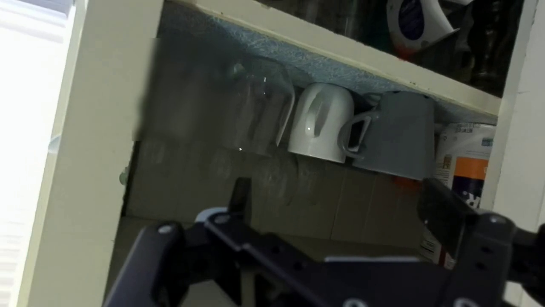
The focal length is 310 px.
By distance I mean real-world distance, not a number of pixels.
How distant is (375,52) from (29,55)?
497mm

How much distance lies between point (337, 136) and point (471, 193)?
22.3 centimetres

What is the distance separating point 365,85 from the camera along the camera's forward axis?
38.7 centimetres

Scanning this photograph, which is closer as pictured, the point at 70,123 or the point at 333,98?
the point at 70,123

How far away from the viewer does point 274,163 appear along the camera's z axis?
1.983 ft

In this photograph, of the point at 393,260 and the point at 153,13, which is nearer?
the point at 393,260

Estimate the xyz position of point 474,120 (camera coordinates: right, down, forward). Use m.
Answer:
(0.288, -0.049, 0.452)

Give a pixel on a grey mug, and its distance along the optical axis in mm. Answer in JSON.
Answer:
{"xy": [398, 134], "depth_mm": 375}

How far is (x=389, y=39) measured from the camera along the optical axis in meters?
0.55

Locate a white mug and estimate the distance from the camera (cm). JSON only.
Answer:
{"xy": [322, 121], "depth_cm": 40.3}

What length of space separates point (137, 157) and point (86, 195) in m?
0.34

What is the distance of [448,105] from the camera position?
39.3 cm

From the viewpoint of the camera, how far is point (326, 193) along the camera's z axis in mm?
668

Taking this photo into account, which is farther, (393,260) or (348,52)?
(348,52)

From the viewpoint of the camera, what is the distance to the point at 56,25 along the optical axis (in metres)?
0.47

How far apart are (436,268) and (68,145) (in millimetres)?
234

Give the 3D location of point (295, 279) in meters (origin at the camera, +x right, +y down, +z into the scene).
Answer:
(0.005, 0.032, 0.080)

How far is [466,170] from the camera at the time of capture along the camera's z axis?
461mm

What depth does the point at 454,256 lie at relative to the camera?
129 mm
